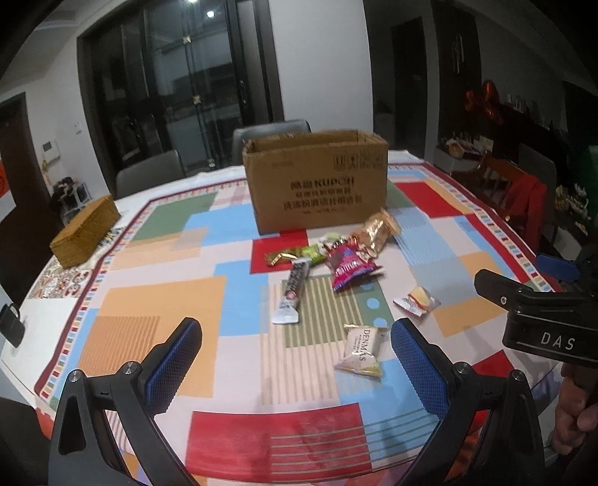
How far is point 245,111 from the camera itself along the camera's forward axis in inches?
51.75

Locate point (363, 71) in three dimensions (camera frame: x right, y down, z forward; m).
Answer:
(0.429, -1.164, 1.074)

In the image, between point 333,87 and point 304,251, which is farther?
point 333,87

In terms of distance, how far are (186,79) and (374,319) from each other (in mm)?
1766

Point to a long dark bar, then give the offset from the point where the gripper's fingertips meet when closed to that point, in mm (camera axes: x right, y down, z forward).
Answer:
[293, 292], offset (-2, 13, 155)

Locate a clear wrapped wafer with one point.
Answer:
[417,301]

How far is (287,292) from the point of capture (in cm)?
29.0

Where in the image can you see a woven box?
[86, 232]

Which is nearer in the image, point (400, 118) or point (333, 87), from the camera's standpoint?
point (333, 87)

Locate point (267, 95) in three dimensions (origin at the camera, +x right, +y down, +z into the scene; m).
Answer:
(-0.183, -1.027, 1.230)

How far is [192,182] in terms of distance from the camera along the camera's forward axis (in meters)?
0.733

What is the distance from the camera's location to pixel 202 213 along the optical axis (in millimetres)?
525

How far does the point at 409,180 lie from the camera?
560mm

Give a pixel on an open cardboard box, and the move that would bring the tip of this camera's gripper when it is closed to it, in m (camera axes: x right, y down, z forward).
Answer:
[318, 180], offset (0.035, -0.152, 0.218)

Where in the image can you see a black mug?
[11,325]

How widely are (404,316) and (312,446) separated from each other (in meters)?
0.185

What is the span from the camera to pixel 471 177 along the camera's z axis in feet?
2.301

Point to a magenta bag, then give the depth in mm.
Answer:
(350, 265), 294 mm

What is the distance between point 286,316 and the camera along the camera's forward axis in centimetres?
27.1

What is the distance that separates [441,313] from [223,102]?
5.462ft

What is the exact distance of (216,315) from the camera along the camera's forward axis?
29.0 cm

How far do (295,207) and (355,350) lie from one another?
0.249 metres

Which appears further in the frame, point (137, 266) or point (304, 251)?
point (137, 266)
